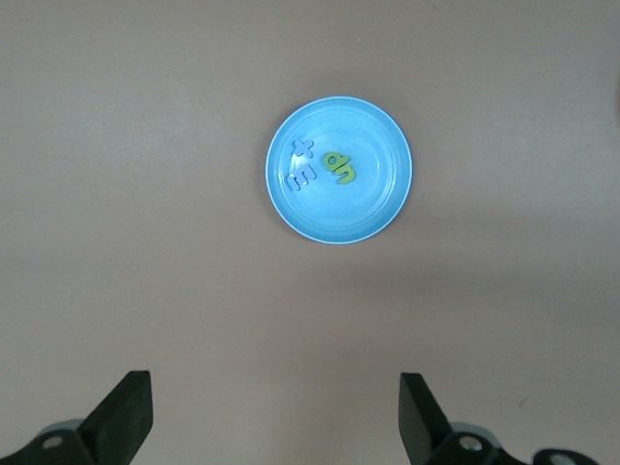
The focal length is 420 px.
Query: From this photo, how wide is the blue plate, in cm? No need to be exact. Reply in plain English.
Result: The blue plate is roughly 20 cm across.
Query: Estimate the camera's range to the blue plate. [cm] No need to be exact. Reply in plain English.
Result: In this image, the depth of the blue plate is roughly 59 cm.
